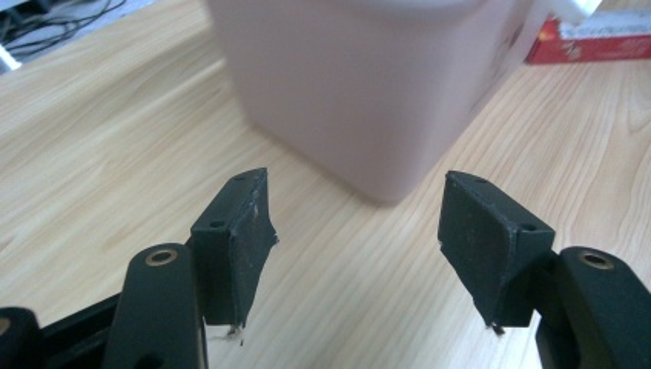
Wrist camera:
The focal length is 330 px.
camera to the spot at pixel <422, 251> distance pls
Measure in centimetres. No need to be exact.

19

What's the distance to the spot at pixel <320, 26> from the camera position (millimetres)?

139

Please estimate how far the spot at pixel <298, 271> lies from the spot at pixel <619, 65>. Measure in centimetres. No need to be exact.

31

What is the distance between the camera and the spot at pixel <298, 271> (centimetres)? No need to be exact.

19

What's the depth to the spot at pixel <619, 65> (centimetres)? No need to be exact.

27

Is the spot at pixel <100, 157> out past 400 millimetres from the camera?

no

